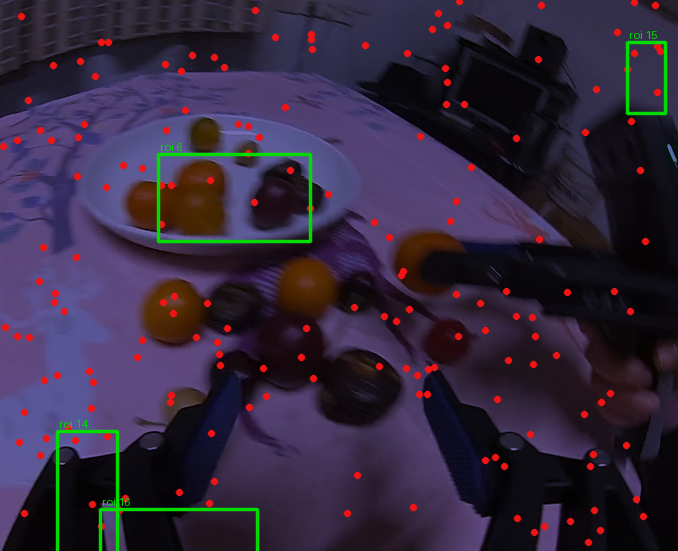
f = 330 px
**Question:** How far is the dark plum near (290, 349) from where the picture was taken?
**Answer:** around 15.2 cm

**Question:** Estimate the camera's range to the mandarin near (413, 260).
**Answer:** around 17.0 cm

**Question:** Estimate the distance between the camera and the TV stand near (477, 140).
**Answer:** around 100.1 cm

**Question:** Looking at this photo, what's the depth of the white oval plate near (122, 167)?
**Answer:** around 25.9 cm

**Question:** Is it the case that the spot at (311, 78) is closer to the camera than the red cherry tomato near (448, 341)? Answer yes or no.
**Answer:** no

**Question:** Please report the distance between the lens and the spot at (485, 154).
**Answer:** around 97.3 cm

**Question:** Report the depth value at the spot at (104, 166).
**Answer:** around 23.8 cm

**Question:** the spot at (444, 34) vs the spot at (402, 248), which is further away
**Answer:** the spot at (444, 34)

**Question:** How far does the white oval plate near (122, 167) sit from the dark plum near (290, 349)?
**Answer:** around 26.0 cm

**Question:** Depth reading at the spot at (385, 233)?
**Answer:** around 29.6 cm

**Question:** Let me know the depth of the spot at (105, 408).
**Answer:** around 12.7 cm

